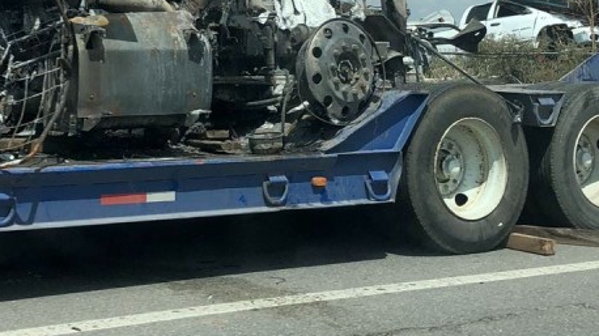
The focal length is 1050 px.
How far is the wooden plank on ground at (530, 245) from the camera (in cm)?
765.2
